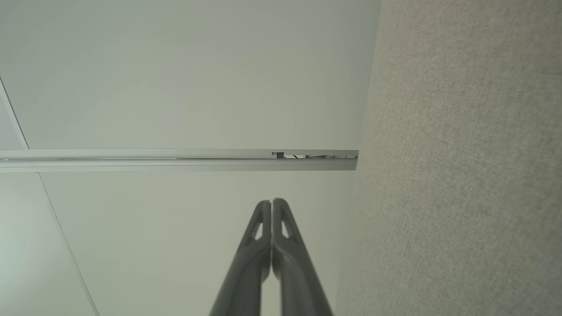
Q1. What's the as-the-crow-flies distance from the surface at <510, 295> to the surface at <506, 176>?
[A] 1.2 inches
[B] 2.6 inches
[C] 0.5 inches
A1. [B]

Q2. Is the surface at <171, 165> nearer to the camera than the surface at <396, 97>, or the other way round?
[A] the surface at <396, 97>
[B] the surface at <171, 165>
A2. [A]

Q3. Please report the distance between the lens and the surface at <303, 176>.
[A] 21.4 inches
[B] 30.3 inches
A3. [B]

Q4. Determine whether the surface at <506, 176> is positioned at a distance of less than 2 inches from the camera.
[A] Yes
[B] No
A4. [B]

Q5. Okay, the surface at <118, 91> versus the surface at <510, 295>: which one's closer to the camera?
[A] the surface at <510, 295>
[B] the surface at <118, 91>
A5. [A]

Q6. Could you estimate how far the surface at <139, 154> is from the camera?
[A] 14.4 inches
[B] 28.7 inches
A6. [B]

